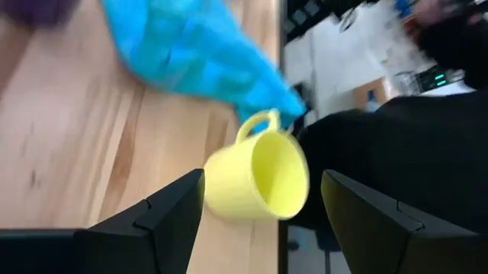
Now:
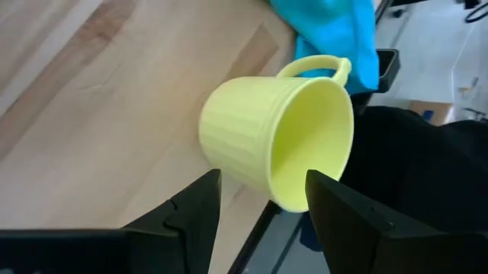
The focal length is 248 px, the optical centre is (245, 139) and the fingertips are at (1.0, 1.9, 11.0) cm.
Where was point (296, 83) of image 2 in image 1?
[250, 141]
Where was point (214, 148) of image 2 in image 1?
[221, 205]
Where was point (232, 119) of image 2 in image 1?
[224, 181]
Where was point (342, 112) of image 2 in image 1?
[288, 147]
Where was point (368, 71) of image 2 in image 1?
[292, 105]
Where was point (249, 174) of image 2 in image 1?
[251, 209]
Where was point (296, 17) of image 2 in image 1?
[230, 96]
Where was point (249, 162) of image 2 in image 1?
[246, 202]
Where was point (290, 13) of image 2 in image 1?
[225, 96]
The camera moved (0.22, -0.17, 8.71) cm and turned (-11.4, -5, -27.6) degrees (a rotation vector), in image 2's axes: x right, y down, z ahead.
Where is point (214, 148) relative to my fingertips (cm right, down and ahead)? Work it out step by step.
Match in image 1: (221, 205)
Lens distortion: small, but there's too little parallax to triangulate reliably
Estimated depth ≈ 18.1 cm
Right of the camera = (x − centre x) × depth / focal length = (214 − 245) × 18.1 / 248 = -2.3 cm
Down from the camera = (y − centre y) × depth / focal length = (148 − 139) × 18.1 / 248 = 0.7 cm
From the fingertips = (right, down, depth) − fingertips = (-2.3, 0.7, 18.1) − (1.0, 1.9, 11.0) = (-3.3, -1.2, 7.1) cm
Between the fingers? no
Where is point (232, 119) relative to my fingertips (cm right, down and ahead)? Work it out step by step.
Match in image 1: (224, 181)
Lens distortion: small
With the camera's turn undone = (224, 181) rotated by (11.4, 5, 27.6) degrees = (240, 124)
Parallax in x = 240 − 232 = 8 px, too small to triangulate
Estimated depth ≈ 16.2 cm
Right of the camera = (x − centre x) × depth / focal length = (232 − 245) × 16.2 / 248 = -0.8 cm
Down from the camera = (y − centre y) × depth / focal length = (119 − 139) × 16.2 / 248 = -1.3 cm
From the fingertips = (right, down, depth) − fingertips = (-0.8, -1.3, 16.2) − (1.0, 1.9, 11.0) = (-1.8, -3.2, 5.2) cm
Between the fingers? no
